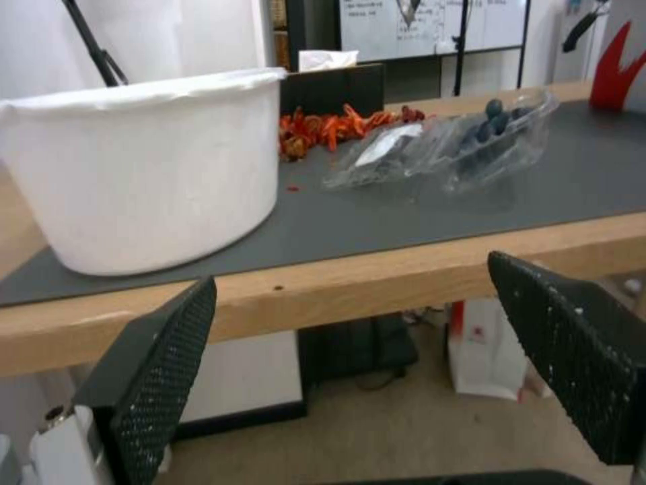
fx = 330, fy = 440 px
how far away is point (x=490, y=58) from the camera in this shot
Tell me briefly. Looks like 273.7cm.
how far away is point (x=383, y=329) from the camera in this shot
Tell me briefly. Looks like 131.1cm.
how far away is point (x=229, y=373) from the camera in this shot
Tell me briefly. Looks like 105.2cm.
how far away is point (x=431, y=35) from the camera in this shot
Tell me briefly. Looks like 244.1cm.
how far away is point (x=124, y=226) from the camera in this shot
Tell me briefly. Looks like 21.5cm.
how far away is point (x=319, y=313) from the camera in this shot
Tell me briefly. Looks like 21.4cm.
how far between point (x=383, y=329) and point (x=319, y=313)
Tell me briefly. About 114.5cm.
